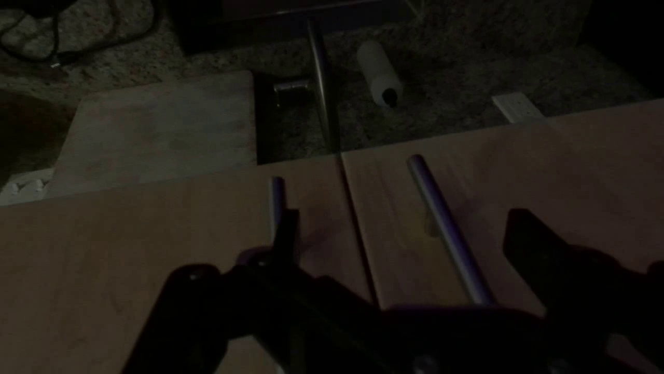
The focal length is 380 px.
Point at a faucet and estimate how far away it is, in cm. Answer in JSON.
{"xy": [321, 78], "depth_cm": 53.7}
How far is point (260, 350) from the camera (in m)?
0.19
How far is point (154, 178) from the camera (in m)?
0.66
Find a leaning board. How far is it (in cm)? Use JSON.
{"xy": [161, 130], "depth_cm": 74.4}
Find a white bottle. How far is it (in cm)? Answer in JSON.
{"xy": [378, 73], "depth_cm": 75.6}
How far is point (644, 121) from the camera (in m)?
0.29
